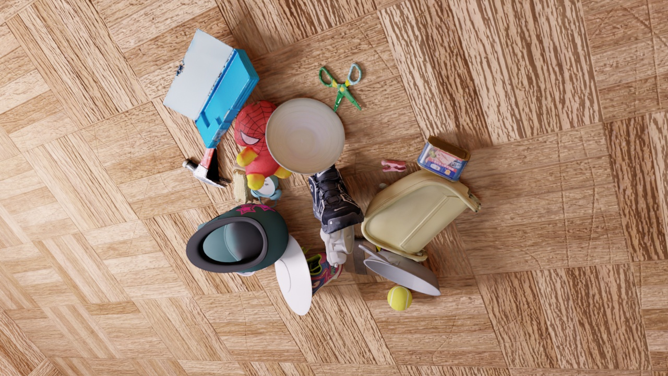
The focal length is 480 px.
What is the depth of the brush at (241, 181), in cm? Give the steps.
Opposite edges: (235, 164), (246, 203)
True size across the view ≈ 10.7 cm
Size in pixels = √((246 - 235)² + (203 - 164)²) = 41 px
Depth = focal length · true size / size in pixels = 480 · 10.7 / 41 = 125.3 cm
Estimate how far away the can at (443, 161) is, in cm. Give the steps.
Opposite edges: (422, 149), (464, 168)
True size across the view ≈ 9.7 cm
Size in pixels = √((464 - 422)² + (168 - 149)²) = 46 px
Depth = focal length · true size / size in pixels = 480 · 9.7 / 46 = 101.2 cm
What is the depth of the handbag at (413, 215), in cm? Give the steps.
Opposite edges: (384, 249), (458, 181)
True size across the view ≈ 22.6 cm
Size in pixels = √((458 - 384)² + (249 - 181)²) = 100 px
Depth = focal length · true size / size in pixels = 480 · 22.6 / 100 = 108.5 cm
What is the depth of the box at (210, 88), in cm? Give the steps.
Opposite edges: (244, 49), (201, 138)
True size across the view ≈ 22.4 cm
Size in pixels = √((244 - 201)² + (138 - 49)²) = 99 px
Depth = focal length · true size / size in pixels = 480 · 22.4 / 99 = 108.6 cm
